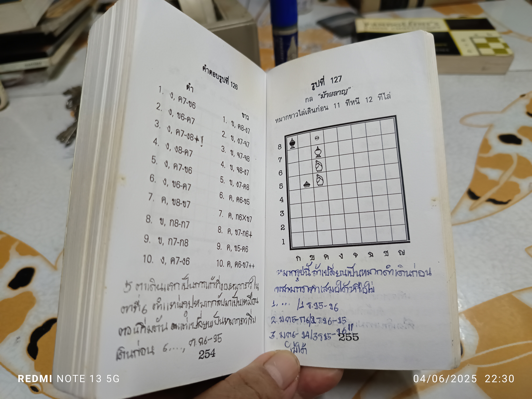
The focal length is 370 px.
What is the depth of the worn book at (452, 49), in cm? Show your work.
Edges: (356, 39), (503, 40)
True size ≈ 18.6 cm
Size in pixels = sqrt((503 - 356)^2 + (40 - 39)^2) = 147 px
Distance = focal length * true size / size in pixels = 370 * 18.6 / 147 = 46.8 cm
